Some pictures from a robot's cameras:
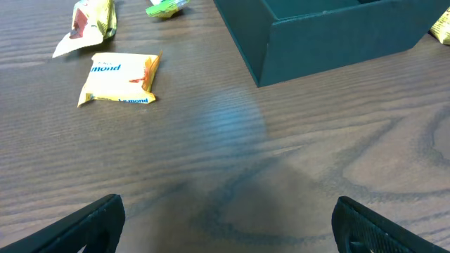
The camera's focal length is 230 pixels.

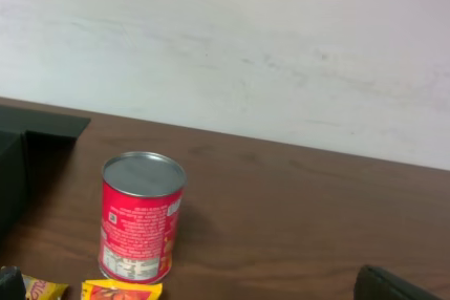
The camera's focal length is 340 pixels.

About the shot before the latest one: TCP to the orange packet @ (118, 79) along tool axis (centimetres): 14.2
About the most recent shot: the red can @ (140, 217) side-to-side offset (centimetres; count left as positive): 3.5
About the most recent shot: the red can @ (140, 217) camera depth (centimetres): 26.3
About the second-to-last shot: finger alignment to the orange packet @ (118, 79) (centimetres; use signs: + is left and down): (10.2, -1.8)
